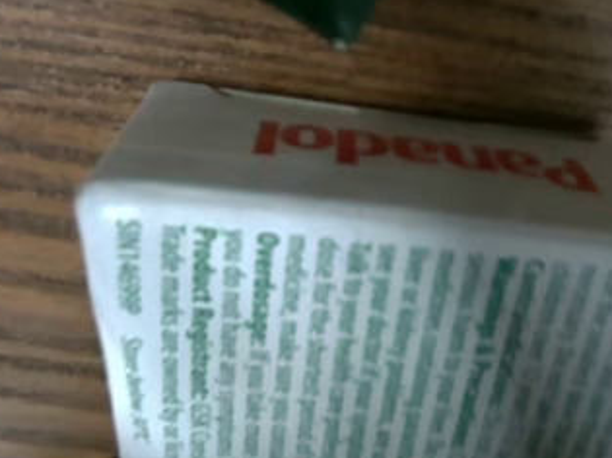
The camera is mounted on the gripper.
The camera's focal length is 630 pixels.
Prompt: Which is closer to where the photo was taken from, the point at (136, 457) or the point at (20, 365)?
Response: point at (136, 457)

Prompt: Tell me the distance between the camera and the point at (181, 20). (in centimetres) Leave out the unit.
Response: 6.2

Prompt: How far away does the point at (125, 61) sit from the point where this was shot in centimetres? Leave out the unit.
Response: 6.5

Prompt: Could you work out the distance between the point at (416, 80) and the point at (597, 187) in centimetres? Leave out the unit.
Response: 2.1

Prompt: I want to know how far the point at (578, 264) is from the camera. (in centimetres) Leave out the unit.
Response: 5.0

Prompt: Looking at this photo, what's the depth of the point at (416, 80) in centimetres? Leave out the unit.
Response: 6.5

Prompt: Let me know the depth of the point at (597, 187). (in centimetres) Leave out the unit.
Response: 5.7

